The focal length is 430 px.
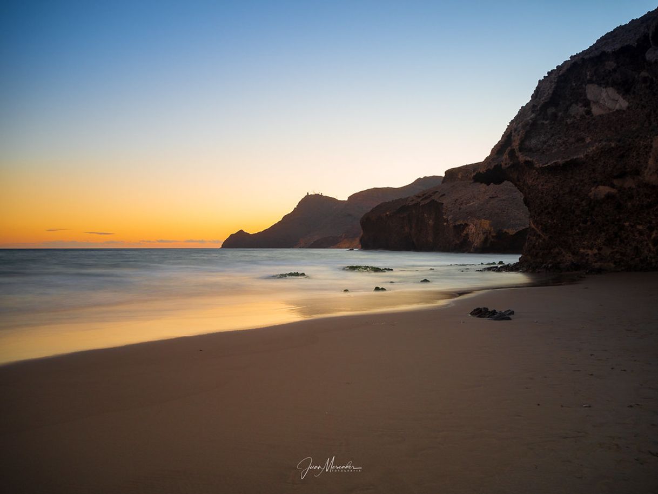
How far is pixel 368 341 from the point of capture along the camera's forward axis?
4.84m

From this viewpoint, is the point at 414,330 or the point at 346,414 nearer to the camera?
the point at 346,414

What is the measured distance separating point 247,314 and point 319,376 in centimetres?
458

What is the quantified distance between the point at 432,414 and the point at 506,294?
24.3 feet

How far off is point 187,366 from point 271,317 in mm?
3490

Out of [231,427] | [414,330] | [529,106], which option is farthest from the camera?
[529,106]

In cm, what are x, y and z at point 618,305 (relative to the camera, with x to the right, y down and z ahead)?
(448, 91, 671)

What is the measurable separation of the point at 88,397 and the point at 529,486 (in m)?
2.95

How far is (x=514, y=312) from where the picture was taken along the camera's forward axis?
22.1 feet

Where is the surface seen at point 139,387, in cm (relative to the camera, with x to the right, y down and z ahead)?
(-149, 110, 342)

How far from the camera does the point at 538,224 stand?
14.5 meters

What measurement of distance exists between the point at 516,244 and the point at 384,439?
44445 millimetres

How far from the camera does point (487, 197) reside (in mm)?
48312

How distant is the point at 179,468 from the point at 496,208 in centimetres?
4738

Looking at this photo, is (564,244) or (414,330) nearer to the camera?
(414,330)

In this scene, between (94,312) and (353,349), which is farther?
(94,312)

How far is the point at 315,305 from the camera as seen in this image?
9.09 m

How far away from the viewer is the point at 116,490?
6.69ft

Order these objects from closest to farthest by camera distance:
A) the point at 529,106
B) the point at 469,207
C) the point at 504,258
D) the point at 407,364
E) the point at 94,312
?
the point at 407,364 < the point at 94,312 < the point at 529,106 < the point at 504,258 < the point at 469,207

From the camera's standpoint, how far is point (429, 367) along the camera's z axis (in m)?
3.71

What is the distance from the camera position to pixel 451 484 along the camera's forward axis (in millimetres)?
1998

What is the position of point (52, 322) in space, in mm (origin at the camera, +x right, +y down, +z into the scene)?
(-4627, 1271, 7277)

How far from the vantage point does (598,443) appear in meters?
2.26
